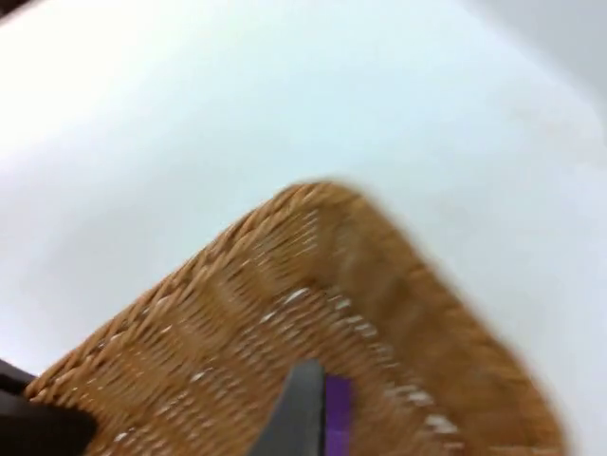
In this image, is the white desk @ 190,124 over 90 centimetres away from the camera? No
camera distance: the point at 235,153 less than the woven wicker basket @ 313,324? No
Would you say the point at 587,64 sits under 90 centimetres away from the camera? Yes
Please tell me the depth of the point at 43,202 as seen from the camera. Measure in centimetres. Around 49.7 centimetres
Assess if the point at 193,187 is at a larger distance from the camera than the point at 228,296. Yes
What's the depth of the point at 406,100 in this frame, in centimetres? Around 53.7 centimetres
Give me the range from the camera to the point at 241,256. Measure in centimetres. Around 31.6 centimetres
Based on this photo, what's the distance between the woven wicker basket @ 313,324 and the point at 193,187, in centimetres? Around 18.2 centimetres
